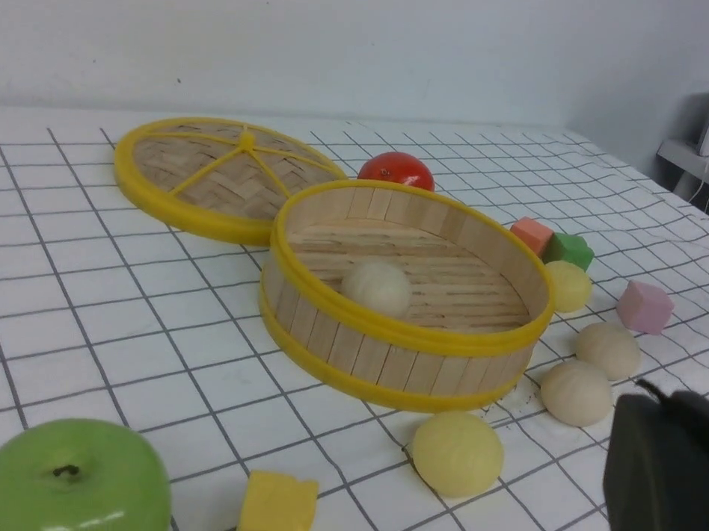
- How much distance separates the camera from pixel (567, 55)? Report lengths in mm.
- about 1054mm
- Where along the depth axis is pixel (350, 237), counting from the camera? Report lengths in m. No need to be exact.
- about 0.57m
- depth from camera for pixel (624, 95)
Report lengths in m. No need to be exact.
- about 1.20m
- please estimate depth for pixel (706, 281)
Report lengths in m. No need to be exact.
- about 0.77m
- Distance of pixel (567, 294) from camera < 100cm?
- yes
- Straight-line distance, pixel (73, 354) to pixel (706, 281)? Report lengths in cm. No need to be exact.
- about 68cm
